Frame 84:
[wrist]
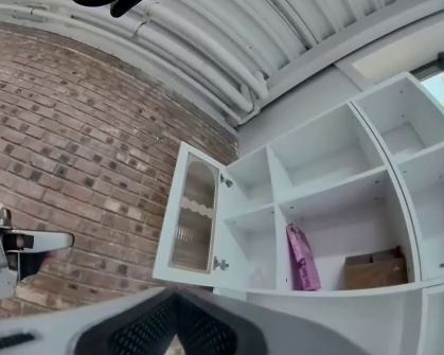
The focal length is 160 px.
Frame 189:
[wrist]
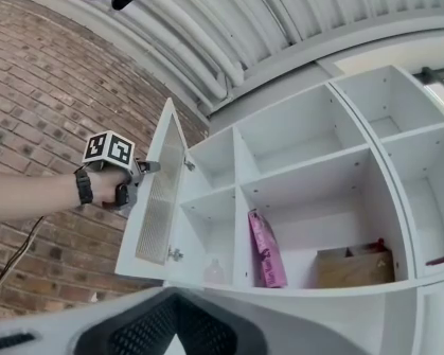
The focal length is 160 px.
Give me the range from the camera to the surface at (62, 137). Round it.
42 cm.
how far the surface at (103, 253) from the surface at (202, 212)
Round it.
45 cm.
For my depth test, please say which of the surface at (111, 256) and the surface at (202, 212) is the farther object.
The surface at (202, 212).
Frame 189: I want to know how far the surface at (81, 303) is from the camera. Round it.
28 cm.
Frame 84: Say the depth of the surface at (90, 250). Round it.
40 cm.
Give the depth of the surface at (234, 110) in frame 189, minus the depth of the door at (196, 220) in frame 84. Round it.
75 cm.
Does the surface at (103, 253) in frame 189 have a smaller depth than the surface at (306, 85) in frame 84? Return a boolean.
True
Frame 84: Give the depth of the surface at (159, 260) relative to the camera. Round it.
46 cm.
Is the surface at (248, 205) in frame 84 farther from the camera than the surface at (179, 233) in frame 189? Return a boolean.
True
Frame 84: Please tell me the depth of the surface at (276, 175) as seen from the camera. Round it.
71 cm.
